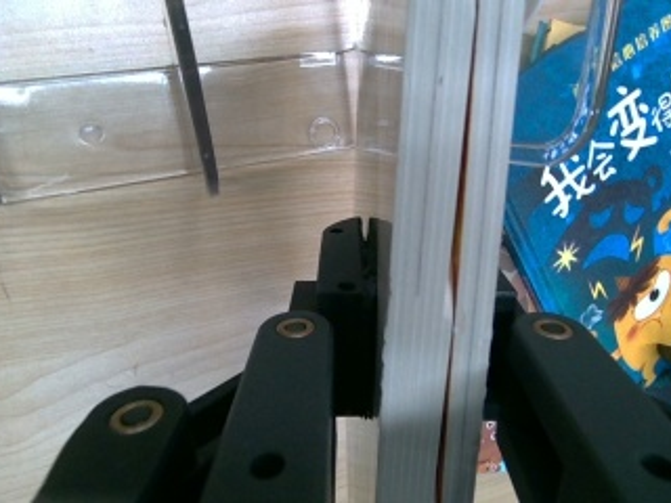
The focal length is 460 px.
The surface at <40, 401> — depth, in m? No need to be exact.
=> It's roughly 0.22 m from the lens.
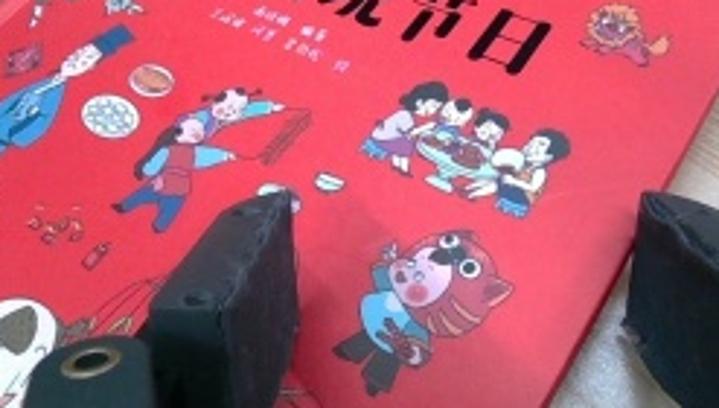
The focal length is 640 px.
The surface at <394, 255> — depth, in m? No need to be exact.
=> It's roughly 0.11 m from the lens.
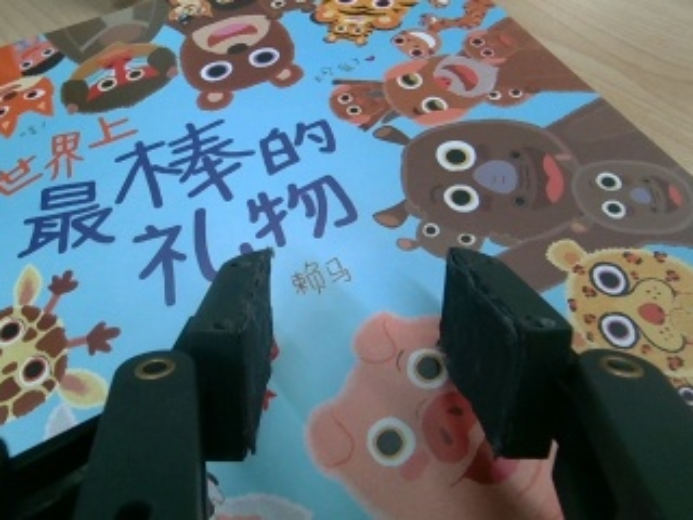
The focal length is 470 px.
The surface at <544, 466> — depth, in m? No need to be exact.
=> It's roughly 0.10 m from the lens.
